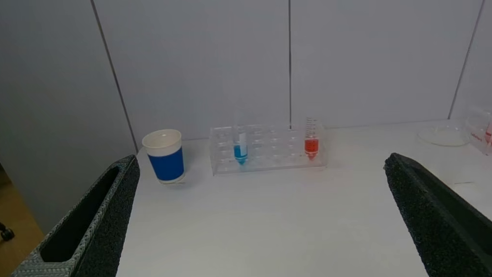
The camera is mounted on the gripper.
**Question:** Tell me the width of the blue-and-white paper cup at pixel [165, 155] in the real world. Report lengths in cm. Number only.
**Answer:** 6.5

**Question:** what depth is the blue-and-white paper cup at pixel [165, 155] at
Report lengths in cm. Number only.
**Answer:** 60.1

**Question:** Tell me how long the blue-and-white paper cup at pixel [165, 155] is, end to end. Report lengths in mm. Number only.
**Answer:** 112

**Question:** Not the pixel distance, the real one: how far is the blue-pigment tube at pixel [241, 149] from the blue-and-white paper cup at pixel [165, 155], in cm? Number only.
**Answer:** 15.0

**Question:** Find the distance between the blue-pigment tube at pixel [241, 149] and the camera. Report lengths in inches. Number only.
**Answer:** 25.2

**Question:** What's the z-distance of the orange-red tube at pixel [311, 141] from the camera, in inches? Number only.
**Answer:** 25.8

